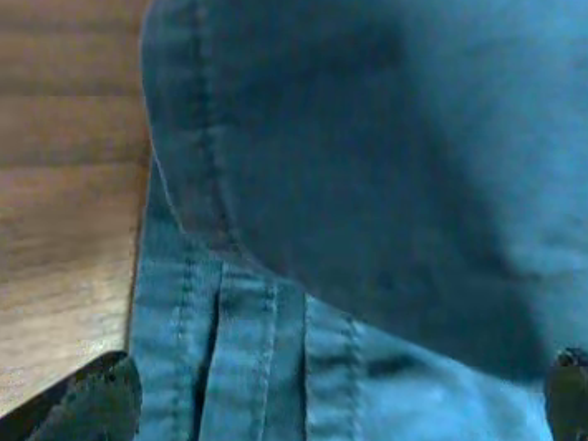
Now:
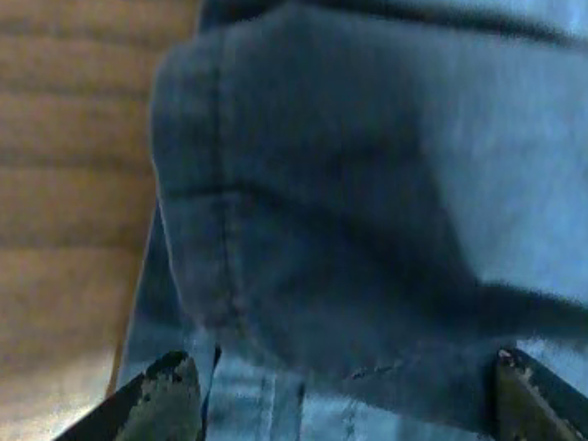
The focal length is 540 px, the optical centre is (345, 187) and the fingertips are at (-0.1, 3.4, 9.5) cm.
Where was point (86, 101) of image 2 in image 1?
[89, 36]
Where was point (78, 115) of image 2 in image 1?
[83, 48]
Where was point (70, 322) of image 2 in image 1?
[89, 227]
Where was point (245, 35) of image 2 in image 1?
out of view
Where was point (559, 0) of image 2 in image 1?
out of view
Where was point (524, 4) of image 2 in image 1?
out of view
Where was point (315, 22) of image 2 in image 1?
out of view
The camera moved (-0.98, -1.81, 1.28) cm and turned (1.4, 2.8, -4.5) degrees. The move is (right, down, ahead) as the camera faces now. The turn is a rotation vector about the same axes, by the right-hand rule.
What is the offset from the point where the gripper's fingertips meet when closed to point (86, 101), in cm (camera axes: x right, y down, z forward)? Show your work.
Match in image 1: (89, 36)
Lens distortion: small
Without the rotation = (89, 36) rotated by (-1.4, -2.8, 4.5) degrees = (70, 26)
Parallax in y = 26 - 101 = -75 px
Pixels from centre = 26 - 187 = -161 px
Depth = (focal length * move down - pixels from centre * move ahead) / parallax = (540 * (-1.81) - (-161) * 1.28) / (-75) = (-977.4 - (-206.08)) / (-75) = -771.32 / (-75) = 10.3 cm
Right of the camera = (x - centre x) * depth / focal length = (86 - 345) * 10.3 / 540 = -4.9 cm
Down from the camera = (y - centre y) * depth / focal length = (101 - 187) * 10.3 / 540 = -1.6 cm
Offset = (right, down, depth) - fingertips = (-4.9, -1.6, 10.3) - (-0.1, 3.4, 9.5) = (-4.8, -5.0, 0.8) cm
Between the fingers? no
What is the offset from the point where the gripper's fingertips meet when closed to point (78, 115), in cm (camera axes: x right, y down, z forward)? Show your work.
Match in image 1: (83, 48)
Lens distortion: small
Without the rotation = (83, 48) rotated by (-1.4, -2.8, 4.5) degrees = (63, 37)
Parallax in y = 37 - 115 = -78 px
Pixels from centre = 37 - 187 = -150 px
Depth = (focal length * move down - pixels from centre * move ahead) / parallax = (540 * (-1.81) - (-150) * 1.28) / (-78) = (-977.4 - (-192)) / (-78) = -785.4 / (-78) = 10.1 cm
Right of the camera = (x - centre x) * depth / focal length = (78 - 345) * 10.1 / 540 = -5.0 cm
Down from the camera = (y - centre y) * depth / focal length = (115 - 187) * 10.1 / 540 = -1.3 cm
Offset = (right, down, depth) - fingertips = (-5.0, -1.3, 10.1) - (-0.1, 3.4, 9.5) = (-4.9, -4.7, 0.6) cm
Between the fingers? no
